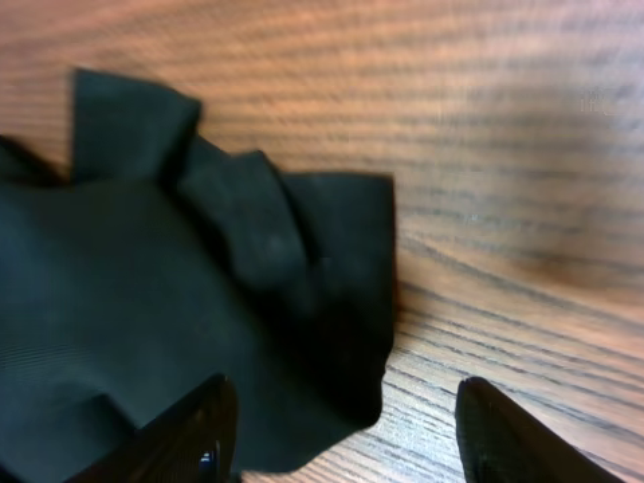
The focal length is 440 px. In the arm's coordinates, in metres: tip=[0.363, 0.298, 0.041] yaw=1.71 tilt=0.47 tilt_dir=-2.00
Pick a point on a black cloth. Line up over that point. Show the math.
Black cloth: at (177, 269)
Going straight down, the gripper lands at: (406, 322)
Error right in the picture ≈ -0.067 m
Error up in the picture ≈ 0.017 m
Picture right, in the arm's axes = (cos(yaw), sin(yaw)) = (cos(1.71), sin(1.71)) = (-0.139, 0.990)
Picture up, in the arm's axes = (-sin(yaw), cos(yaw)) = (-0.990, -0.139)
Move = error right × picture right + error up × picture up = -0.067 × (-0.139, 0.990) + 0.017 × (-0.990, -0.139) = (-0.008, -0.069) m
Goal = tip + move = (0.363, 0.298) + (-0.008, -0.069) = (0.355, 0.229) m
Length of the move = √((-0.008)² + (-0.069)²) = 0.069 m
Lined up before the move (within 0.02 m)? 0.069 ≥ 0.02, so no
